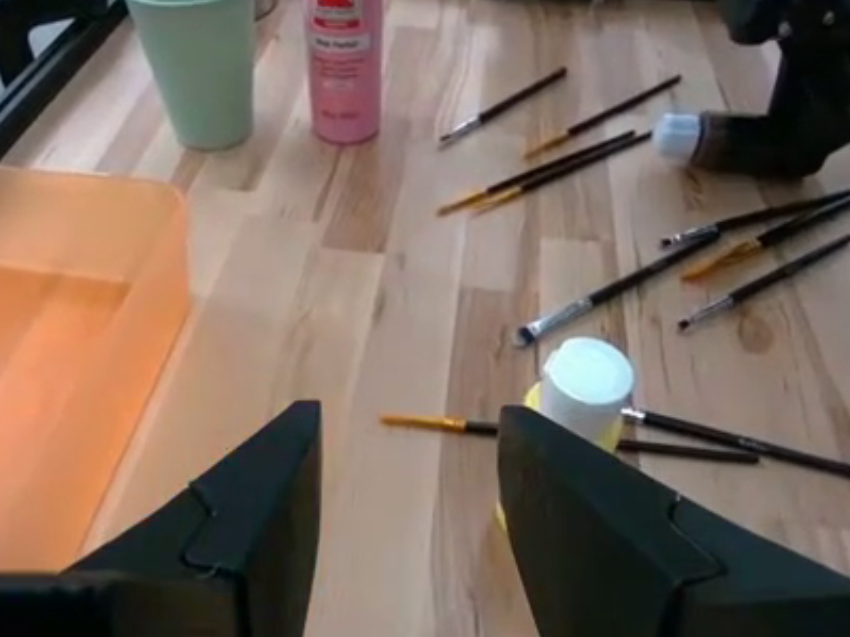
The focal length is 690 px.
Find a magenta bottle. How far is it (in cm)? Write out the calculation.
Position in the image: (339, 67)
Endpoints: (307, 40), (382, 40)
Size in pixels = 382 − 307 = 75 px
Actual size ≈ 4.6 cm
Depth = focal length × actual size ÷ size in pixels = 690 × 4.6 ÷ 75 = 42.3 cm
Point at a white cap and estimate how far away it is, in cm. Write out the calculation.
Position in the image: (586, 373)
Endpoints: (544, 372), (628, 402)
Size in pixels = √((628 − 544)² + (402 − 372)²) = 89 px
Actual size ≈ 2.7 cm
Depth = focal length × actual size ÷ size in pixels = 690 × 2.7 ÷ 89 = 20.9 cm
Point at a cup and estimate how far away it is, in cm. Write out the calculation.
Position in the image: (211, 90)
Endpoints: (146, 51), (254, 48)
Size in pixels = √((254 − 146)² + (51 − 48)²) = 108 px
Actual size ≈ 6.7 cm
Depth = focal length × actual size ÷ size in pixels = 690 × 6.7 ÷ 108 = 42.8 cm
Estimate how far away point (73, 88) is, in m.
0.54
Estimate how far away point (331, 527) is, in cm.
29.0
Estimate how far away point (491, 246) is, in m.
0.41
